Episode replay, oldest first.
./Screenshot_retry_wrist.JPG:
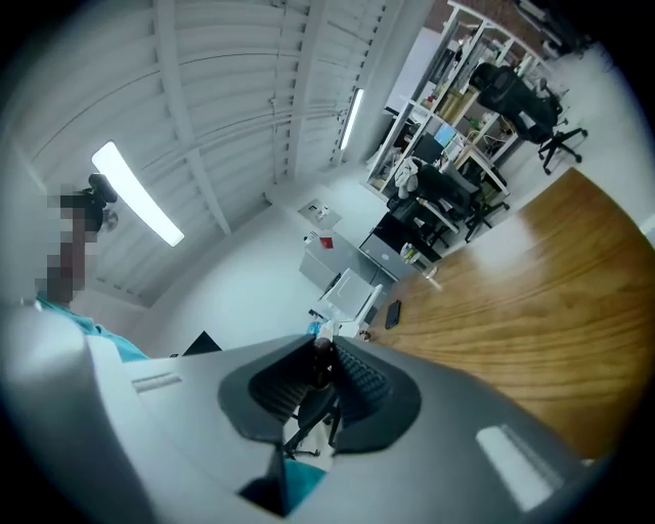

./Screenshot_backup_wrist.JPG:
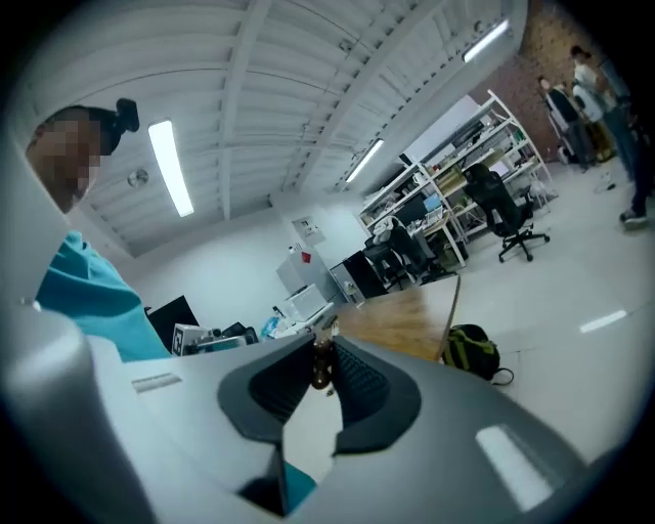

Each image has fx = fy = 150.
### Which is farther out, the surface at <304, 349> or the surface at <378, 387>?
The surface at <304, 349>

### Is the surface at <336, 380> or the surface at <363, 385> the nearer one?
The surface at <363, 385>

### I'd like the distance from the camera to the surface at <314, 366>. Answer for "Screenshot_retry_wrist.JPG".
0.094 m

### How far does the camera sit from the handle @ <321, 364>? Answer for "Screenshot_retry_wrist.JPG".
0.094 m

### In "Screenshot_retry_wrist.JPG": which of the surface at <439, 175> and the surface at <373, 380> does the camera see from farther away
The surface at <439, 175>

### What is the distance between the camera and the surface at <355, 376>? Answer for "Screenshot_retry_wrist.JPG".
0.074 m

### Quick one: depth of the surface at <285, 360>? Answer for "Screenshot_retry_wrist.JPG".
0.069 m

